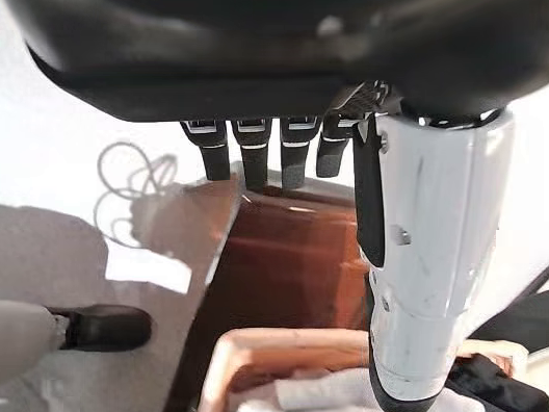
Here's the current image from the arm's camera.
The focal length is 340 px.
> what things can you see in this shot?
robot hand and arm parts, a reddish-brown container, an orange-pink bin, pale fabric, a thin cord, a white slip
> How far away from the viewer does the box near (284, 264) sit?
58.6 cm
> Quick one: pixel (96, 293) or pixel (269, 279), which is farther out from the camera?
pixel (269, 279)
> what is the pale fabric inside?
the orange-pink bin
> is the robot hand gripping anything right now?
no, nothing that can be seen
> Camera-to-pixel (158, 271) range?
52.2 cm
